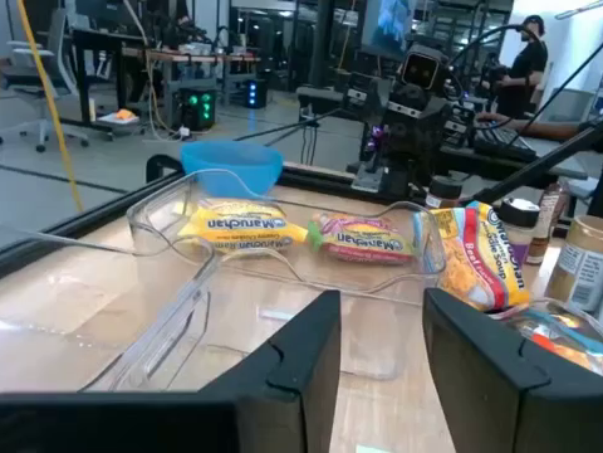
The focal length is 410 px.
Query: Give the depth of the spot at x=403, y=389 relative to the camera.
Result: 325 mm.
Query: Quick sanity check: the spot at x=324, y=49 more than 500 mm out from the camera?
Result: Yes.
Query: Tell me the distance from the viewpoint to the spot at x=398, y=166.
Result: 731 mm.
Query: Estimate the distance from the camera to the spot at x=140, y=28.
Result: 3893 mm.
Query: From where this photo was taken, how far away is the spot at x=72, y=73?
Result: 3679 mm.
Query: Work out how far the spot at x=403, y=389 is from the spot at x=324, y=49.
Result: 1041 mm.
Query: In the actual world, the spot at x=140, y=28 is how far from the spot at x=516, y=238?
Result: 4260 mm.
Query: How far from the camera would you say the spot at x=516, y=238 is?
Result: 454 mm.
